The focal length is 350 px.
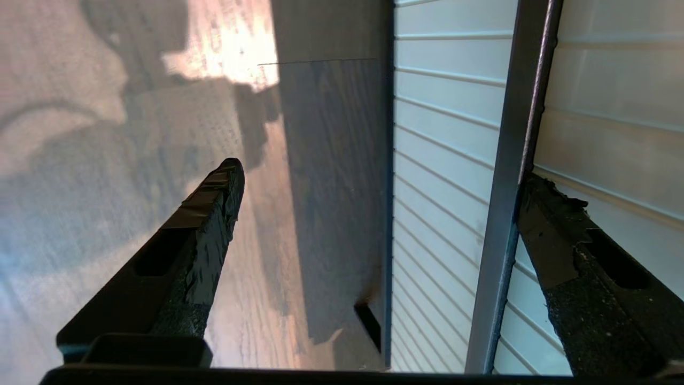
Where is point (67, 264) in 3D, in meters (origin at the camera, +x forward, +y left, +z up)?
(0.341, 0.275, -0.071)

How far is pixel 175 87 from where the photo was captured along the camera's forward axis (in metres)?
0.310

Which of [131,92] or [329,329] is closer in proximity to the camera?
[131,92]

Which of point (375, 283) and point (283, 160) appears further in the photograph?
point (375, 283)

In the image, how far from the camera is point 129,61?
29.2cm

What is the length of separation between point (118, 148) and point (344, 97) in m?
0.221

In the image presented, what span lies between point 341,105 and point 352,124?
0.078 feet

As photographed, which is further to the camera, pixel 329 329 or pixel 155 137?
pixel 329 329

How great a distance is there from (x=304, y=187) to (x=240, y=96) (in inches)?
4.57

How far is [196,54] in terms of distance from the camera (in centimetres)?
30.5

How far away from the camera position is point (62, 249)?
0.334 m

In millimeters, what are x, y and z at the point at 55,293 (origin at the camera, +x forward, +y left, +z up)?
(347, 292, -101)

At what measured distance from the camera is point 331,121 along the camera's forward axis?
36.4cm

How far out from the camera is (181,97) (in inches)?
12.38

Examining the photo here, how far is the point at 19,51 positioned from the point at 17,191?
0.394ft

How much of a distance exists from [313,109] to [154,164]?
164 mm

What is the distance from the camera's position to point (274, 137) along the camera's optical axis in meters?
0.354

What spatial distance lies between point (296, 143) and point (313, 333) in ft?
0.906

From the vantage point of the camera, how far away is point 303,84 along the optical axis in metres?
0.342

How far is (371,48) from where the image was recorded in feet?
1.142

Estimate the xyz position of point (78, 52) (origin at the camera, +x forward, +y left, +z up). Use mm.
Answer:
(279, 217, 116)
